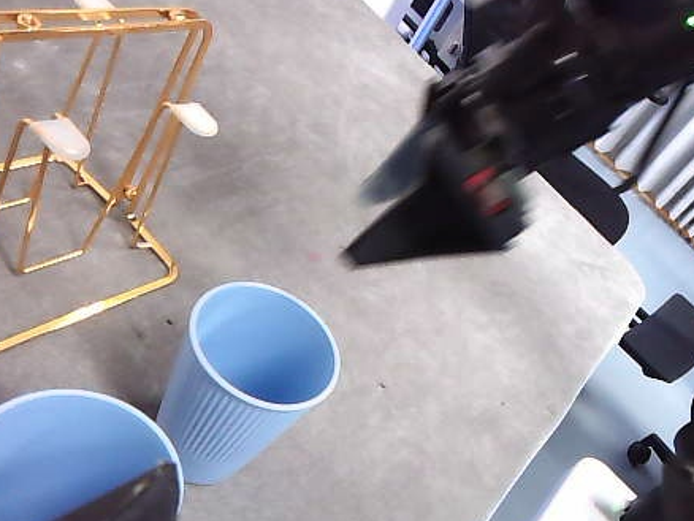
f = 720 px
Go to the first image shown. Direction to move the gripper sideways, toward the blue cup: left.
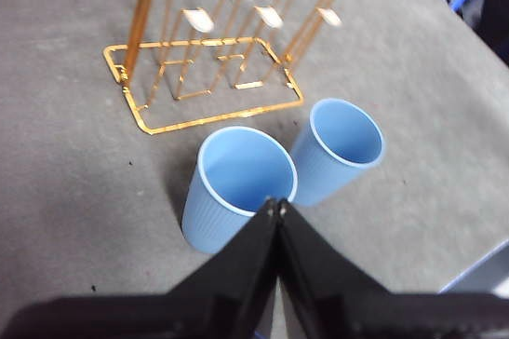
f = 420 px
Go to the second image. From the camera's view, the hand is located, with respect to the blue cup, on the left.
